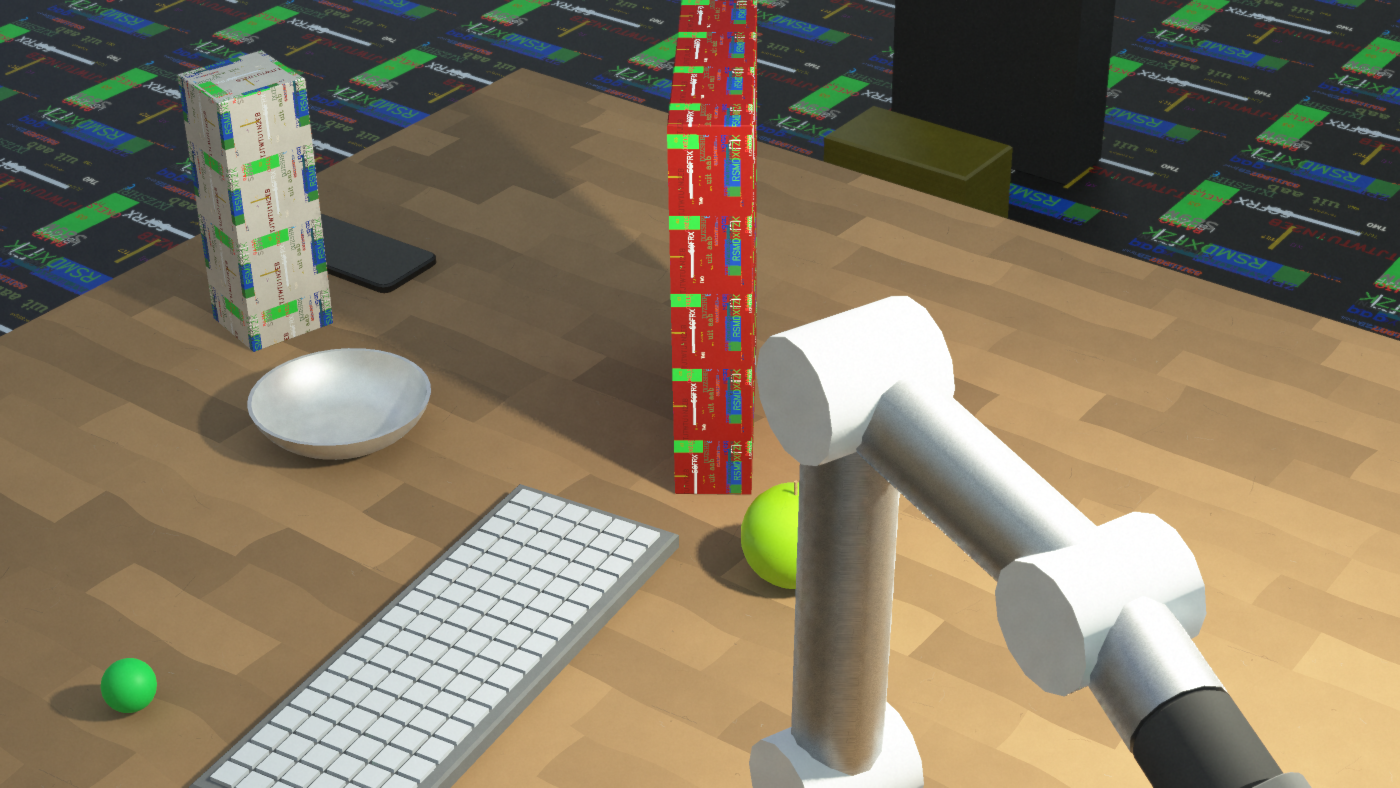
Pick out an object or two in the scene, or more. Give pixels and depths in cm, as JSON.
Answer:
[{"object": "phone", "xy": [371, 256], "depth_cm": 188.0}, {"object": "bowl", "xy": [339, 402], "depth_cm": 169.4}]

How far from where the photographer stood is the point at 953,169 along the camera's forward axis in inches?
128.13

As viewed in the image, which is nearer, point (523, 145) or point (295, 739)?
point (295, 739)

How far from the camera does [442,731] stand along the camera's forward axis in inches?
53.33

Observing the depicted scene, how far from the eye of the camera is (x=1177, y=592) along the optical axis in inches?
38.07

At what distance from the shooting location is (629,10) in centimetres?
439.7

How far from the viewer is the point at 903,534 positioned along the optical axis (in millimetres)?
1549

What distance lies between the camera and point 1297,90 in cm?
404.4

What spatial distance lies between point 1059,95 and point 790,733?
265.3 centimetres

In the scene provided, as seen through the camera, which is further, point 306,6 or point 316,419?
point 306,6

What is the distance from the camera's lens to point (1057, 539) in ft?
3.194

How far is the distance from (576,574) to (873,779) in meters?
0.393

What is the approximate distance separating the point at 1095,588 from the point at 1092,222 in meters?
2.738

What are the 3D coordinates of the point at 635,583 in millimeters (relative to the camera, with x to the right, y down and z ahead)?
(-43, 126, 1489)

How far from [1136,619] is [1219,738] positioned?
66mm

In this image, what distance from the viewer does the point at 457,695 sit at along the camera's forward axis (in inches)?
54.56

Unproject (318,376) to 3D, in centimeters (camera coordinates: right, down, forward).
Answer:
(-29.0, -1.3, 169.9)

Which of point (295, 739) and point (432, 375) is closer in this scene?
point (295, 739)
